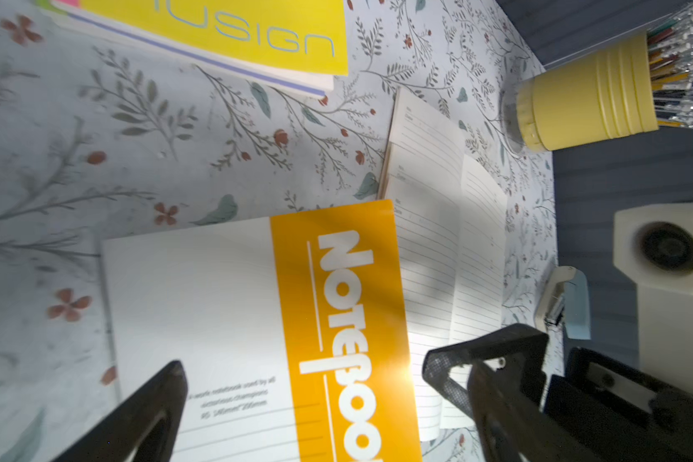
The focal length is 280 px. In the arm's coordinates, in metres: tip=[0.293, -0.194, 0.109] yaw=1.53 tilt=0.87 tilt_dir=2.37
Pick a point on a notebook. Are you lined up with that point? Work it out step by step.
Notebook: at (216, 315)
Where the gripper would land if it went straight down: (263, 343)
Offset right in the image ≈ -0.016 m
Offset up in the image ≈ 0.011 m
Image right, in the arm's axes = (cos(yaw), sin(yaw)) = (cos(1.53), sin(1.53)) = (0.041, 0.999)
Image up, in the arm's axes = (-sin(yaw), cos(yaw)) = (-0.999, 0.041)
Move = offset right × image right + offset up × image up = -0.016 × (0.041, 0.999) + 0.011 × (-0.999, 0.041) = (-0.012, -0.016) m
Goal = tip + move = (0.293, -0.194) + (-0.012, -0.016) = (0.281, -0.210) m
Length of the move = √((-0.012)² + (-0.016)²) = 0.02000 m
Lined up (within 0.02 m)? 0.02000 ≥ 0.02, so no
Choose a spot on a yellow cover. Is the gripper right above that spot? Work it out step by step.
Yellow cover: at (261, 16)
Where the gripper would land if it went straight down: (263, 343)
Offset right in the image ≈ -0.001 m
Offset up in the image ≈ 0.169 m
Image right, in the arm's axes = (cos(yaw), sin(yaw)) = (cos(1.53), sin(1.53)) = (0.041, 0.999)
Image up, in the arm's axes = (-sin(yaw), cos(yaw)) = (-0.999, 0.041)
Move = offset right × image right + offset up × image up = -0.001 × (0.041, 0.999) + 0.169 × (-0.999, 0.041) = (-0.169, 0.006) m
Goal = tip + move = (0.293, -0.194) + (-0.169, 0.006) = (0.124, -0.188) m
Length of the move = √((-0.169)² + 0.006²) = 0.169 m
Lined up (within 0.02 m)? 0.169 ≥ 0.02, so no
